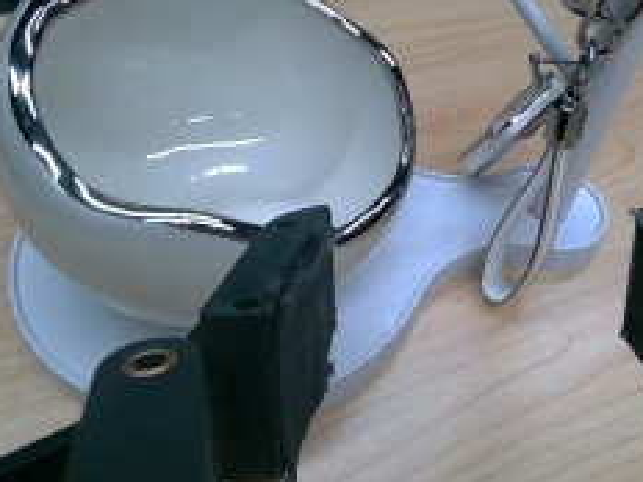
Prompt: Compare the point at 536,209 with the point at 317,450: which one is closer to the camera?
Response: the point at 317,450

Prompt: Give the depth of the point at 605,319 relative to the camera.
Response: 25.1 cm

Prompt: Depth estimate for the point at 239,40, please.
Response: 24.8 cm

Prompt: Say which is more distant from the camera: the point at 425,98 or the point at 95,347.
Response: the point at 425,98

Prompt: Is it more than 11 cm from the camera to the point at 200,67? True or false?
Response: true

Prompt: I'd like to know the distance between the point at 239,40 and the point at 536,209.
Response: 15.0 cm

